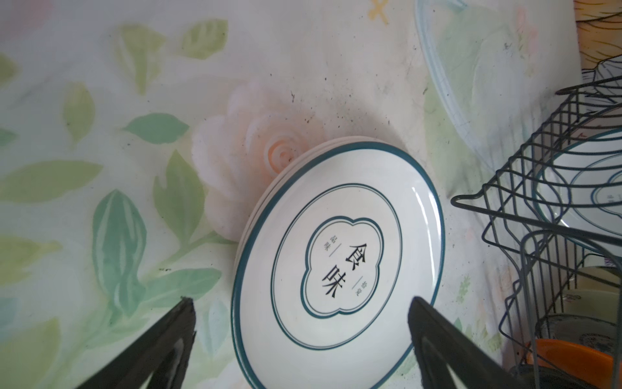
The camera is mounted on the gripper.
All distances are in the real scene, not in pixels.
Between the spot at pixel <81, 52> and the spot at pixel <212, 375>, the distance is 0.19 metres.
Between the spot at pixel <207, 295> and the spot at pixel <457, 304>, the distance is 0.29 metres.
Between the spot at pixel <120, 286> and the spot at pixel <108, 70>, the distance is 0.11 metres.
The distance from the camera to the spot at pixel <177, 209> is 0.13 metres.
In camera coordinates, the spot at pixel <212, 375> has a depth of 0.15 metres.
The estimated depth of the spot at pixel <108, 70> from the camera is 0.11 metres.
Of the spot at pixel <457, 304> and the spot at pixel <120, 286>, the more distant from the viewpoint is the spot at pixel <457, 304>.
